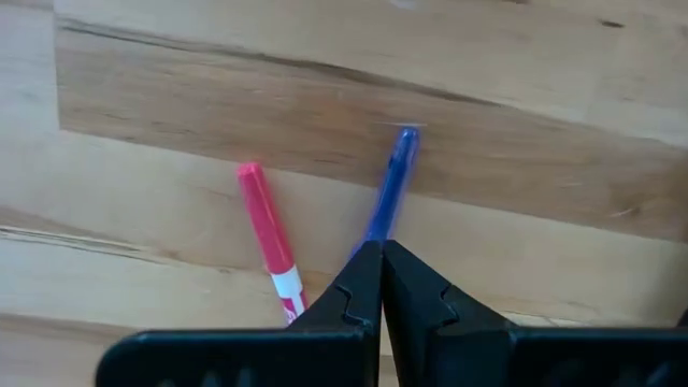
[INFO] measured depth of pixel (595, 100): 5.8 inches
[INFO] depth to the red marker @ (263, 232): 5.9 inches
[INFO] Euclidean pixel (595, 100)–the red marker @ (263, 232): 6.0 inches
[INFO] direct distance pixel (297, 23)–pixel (83, 122): 3.5 inches
[INFO] distance camera to pixel (297, 23): 5.0 inches
[INFO] farther item, pixel (83, 122) vs pixel (434, 244): Pixel (434, 244)
[INFO] pixel (254, 317) or pixel (52, 81) nearer camera: Pixel (52, 81)
[INFO] pixel (156, 48) camera distance: 4.9 inches
